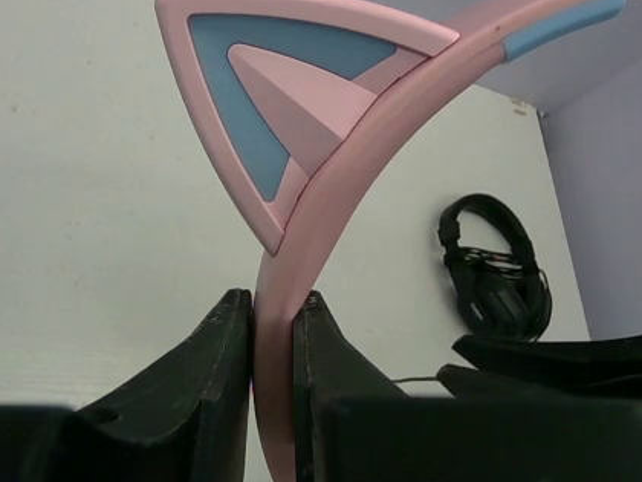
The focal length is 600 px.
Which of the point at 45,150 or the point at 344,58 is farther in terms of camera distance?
the point at 45,150

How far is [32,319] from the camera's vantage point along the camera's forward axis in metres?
0.49

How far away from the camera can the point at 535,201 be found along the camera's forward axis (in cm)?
94.0

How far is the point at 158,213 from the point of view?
59.1 cm

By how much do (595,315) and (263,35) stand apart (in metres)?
0.94

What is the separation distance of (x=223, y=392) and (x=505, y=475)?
65 mm

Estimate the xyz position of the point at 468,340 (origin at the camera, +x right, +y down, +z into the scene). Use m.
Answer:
(0.083, 0.056, 0.341)

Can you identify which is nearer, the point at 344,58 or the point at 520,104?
the point at 344,58

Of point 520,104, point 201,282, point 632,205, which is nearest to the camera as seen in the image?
point 201,282

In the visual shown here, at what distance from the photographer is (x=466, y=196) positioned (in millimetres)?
812

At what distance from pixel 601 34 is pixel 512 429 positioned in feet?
3.24

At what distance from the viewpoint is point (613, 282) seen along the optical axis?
917 mm

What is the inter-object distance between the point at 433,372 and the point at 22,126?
513mm

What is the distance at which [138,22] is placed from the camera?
0.66m

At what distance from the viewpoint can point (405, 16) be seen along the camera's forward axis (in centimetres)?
10.8

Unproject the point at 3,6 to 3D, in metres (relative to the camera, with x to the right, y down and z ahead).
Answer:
(-0.319, -0.235, 0.580)

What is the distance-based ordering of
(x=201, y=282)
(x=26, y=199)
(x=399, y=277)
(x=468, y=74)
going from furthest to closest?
(x=399, y=277) → (x=201, y=282) → (x=26, y=199) → (x=468, y=74)

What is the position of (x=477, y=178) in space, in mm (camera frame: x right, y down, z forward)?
(228, -92, 883)

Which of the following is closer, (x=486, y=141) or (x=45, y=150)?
(x=45, y=150)

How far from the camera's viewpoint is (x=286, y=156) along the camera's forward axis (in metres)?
0.12

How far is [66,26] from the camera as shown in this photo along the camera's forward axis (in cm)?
61.1

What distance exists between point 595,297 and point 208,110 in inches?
37.11

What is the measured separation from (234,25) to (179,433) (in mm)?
75
